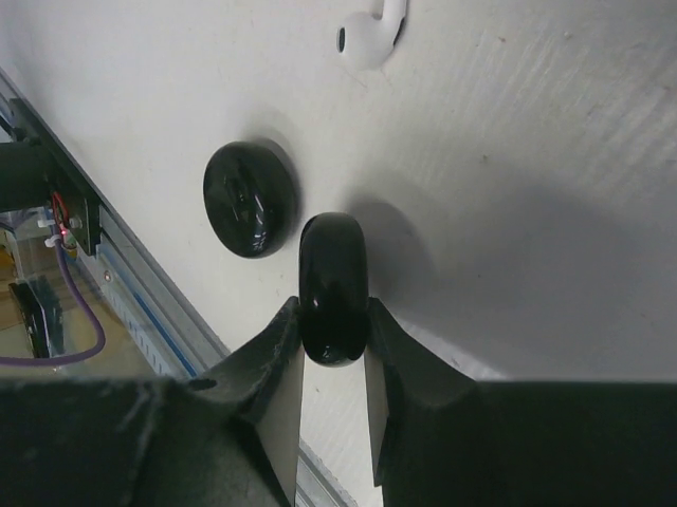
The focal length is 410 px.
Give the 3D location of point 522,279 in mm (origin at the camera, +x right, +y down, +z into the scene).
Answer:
(51, 6, 114)

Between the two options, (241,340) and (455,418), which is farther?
(241,340)

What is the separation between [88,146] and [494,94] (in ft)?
1.059

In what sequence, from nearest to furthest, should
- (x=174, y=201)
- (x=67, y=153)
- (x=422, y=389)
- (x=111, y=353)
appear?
(x=422, y=389) → (x=174, y=201) → (x=67, y=153) → (x=111, y=353)

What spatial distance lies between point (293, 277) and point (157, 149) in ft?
0.421

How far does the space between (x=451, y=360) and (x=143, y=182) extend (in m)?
0.227

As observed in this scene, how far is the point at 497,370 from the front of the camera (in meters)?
0.127

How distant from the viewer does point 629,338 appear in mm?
100

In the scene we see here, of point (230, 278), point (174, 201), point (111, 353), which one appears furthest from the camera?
point (111, 353)

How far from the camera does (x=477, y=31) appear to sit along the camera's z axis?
0.104m

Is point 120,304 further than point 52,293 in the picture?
No

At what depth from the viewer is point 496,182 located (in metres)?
0.112

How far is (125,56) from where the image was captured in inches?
9.42

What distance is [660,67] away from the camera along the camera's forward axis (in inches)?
3.26

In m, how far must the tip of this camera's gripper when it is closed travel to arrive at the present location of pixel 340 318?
0.031

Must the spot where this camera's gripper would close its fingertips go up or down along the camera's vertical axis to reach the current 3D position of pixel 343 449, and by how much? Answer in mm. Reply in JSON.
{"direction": "down", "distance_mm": 74}

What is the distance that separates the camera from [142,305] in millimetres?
335

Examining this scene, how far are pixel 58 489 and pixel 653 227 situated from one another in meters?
0.111

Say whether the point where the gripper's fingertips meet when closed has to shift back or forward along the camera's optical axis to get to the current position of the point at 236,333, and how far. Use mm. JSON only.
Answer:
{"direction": "forward", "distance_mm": 86}

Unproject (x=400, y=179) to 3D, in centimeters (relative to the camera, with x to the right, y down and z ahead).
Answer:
(1.9, -2.5, 13.2)

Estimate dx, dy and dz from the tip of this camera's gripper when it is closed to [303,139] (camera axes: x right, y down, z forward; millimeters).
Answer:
(-13, -62, 8)

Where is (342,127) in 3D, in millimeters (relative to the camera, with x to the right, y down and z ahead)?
(1, -45, 143)

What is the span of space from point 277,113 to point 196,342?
0.181 metres

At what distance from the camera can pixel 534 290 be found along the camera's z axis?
113 millimetres

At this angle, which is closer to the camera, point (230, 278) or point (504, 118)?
point (504, 118)

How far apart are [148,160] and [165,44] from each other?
0.074 metres

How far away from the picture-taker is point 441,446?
0.051m
